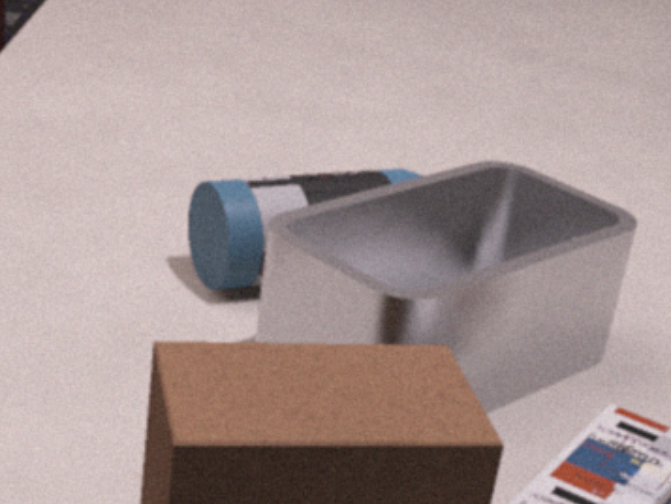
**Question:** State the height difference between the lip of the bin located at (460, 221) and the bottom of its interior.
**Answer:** 5.3cm.

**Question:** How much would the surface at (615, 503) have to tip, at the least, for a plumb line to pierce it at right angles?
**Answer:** 0°.

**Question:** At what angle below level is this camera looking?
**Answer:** 24°.

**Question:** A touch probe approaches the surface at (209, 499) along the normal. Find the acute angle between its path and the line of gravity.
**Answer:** 90°.

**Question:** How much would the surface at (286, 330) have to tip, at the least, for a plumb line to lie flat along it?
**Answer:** 0°.

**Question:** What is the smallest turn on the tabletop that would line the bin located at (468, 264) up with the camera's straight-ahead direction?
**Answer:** 42°.

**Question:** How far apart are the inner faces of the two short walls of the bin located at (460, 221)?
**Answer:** 13.1cm.

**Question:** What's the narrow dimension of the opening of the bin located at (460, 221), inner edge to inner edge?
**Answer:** 6.4cm.

